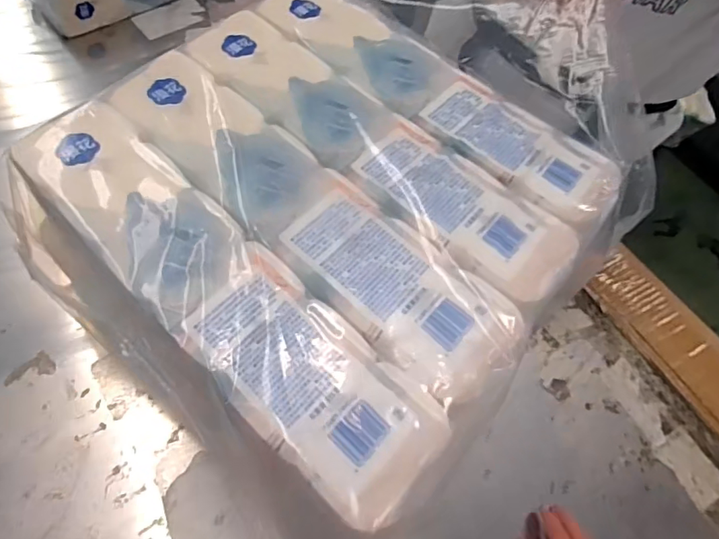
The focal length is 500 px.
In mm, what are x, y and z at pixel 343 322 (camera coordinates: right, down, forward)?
(-13, 34, 349)

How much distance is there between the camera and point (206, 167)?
0.388 m

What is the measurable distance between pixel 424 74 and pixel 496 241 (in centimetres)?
18.7

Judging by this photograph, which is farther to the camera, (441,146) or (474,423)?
(441,146)

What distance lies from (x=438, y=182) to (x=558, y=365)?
346 millimetres

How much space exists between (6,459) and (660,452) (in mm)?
699

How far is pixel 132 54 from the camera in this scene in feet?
2.750

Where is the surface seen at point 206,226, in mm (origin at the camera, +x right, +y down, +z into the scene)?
(-115, -33, 361)

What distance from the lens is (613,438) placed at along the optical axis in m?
0.627

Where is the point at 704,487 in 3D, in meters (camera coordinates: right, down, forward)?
(0.361, 0.227, 0.616)

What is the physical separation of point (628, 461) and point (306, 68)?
54.5 cm

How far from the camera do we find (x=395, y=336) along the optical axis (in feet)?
1.154

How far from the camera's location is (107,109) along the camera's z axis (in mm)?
395

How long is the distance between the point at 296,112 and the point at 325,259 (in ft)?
0.489

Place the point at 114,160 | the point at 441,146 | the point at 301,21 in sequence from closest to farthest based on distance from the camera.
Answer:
the point at 114,160
the point at 441,146
the point at 301,21

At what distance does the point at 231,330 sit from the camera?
0.331 metres

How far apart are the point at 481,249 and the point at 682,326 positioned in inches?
17.67

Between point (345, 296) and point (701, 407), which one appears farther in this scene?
point (701, 407)

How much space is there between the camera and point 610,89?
0.488 m

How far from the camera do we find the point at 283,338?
0.337 metres

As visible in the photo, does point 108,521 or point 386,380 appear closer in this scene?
point 386,380

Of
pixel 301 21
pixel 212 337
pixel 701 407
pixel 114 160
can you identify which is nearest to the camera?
pixel 212 337

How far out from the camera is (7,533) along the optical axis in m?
0.460
